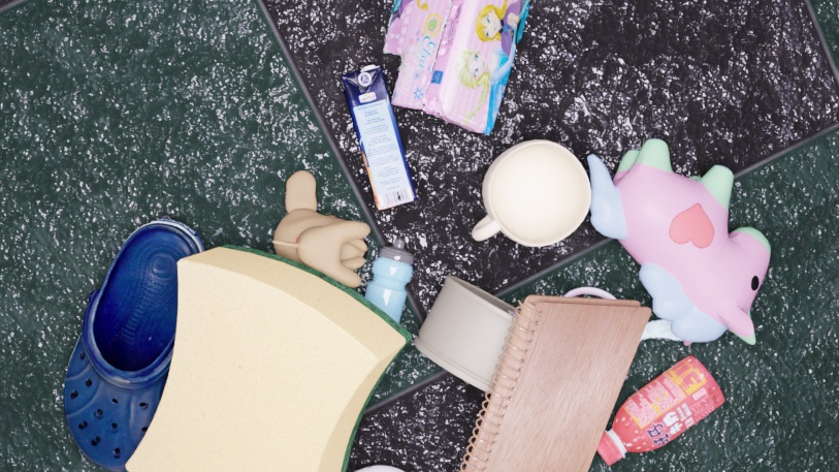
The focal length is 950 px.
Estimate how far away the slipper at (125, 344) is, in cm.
89.2
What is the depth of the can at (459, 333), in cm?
91.6
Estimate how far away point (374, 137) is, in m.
0.889
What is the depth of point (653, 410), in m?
0.948
